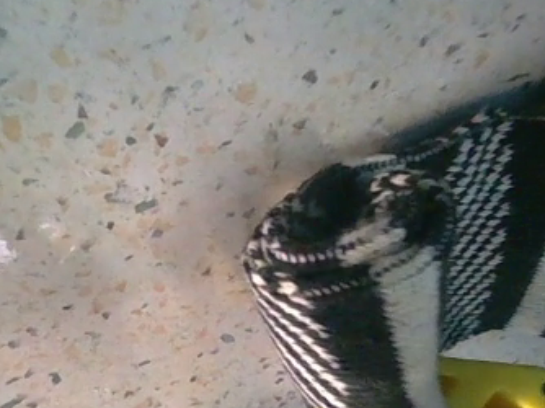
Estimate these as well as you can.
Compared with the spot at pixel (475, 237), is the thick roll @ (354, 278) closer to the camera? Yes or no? Yes
